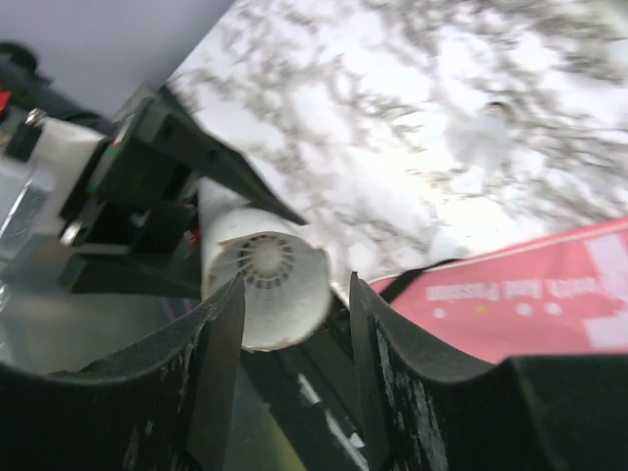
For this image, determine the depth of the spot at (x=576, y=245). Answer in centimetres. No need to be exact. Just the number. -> 39
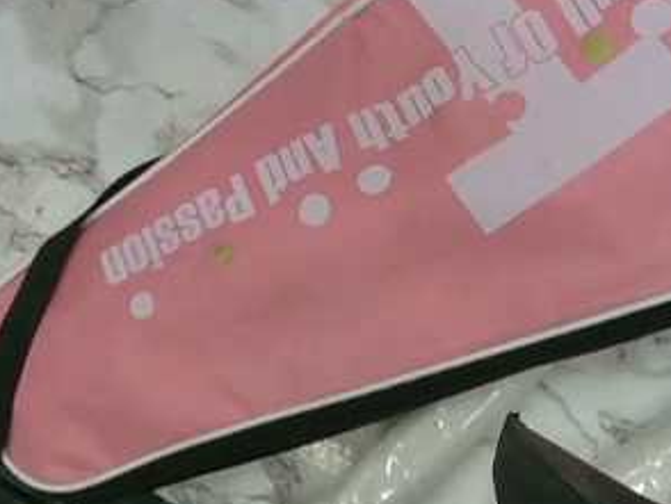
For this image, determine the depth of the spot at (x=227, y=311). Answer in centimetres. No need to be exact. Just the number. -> 33
